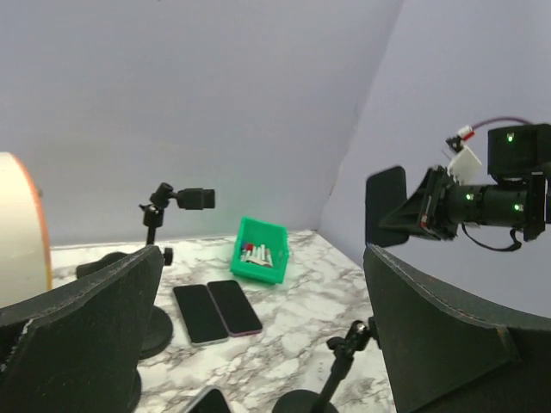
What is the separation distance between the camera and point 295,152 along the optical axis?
0.93 metres

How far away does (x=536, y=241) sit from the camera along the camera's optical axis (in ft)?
2.25

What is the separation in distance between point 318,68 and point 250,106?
209mm

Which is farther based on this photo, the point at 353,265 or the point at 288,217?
the point at 288,217

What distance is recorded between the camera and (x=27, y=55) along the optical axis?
517mm

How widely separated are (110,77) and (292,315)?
22.39 inches

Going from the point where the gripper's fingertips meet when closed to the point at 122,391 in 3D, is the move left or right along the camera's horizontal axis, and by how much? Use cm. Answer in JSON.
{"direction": "left", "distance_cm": 4.5}

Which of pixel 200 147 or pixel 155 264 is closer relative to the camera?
pixel 155 264

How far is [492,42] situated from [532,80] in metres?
0.13

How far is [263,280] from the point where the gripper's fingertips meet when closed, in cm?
61.2

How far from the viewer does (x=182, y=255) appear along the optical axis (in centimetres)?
77.3

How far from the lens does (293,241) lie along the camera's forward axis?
1.01 metres

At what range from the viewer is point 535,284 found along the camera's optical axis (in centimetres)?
68.8

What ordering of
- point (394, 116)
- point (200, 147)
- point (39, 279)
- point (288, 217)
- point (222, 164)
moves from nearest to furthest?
point (39, 279), point (200, 147), point (222, 164), point (394, 116), point (288, 217)

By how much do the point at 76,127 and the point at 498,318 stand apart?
69.3cm

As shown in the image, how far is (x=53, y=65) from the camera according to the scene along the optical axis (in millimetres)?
540

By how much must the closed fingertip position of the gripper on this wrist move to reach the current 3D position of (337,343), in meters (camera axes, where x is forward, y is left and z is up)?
(0.279, -0.081, -0.151)

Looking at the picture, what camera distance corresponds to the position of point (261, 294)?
2.396ft

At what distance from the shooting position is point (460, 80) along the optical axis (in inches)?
31.15

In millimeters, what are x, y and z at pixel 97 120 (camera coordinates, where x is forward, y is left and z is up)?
(615, 332, 167)

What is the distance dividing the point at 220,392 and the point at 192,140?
55.5 cm

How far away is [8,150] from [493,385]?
0.71 metres

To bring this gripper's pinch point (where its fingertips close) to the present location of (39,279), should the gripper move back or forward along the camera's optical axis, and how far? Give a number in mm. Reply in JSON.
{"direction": "forward", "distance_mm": 223}

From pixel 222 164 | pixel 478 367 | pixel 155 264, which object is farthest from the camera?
pixel 222 164

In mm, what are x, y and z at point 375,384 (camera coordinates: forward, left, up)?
(593, -173, -307)

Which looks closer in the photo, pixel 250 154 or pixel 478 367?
pixel 478 367

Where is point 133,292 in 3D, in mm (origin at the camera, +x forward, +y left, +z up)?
(119, 51, -29)
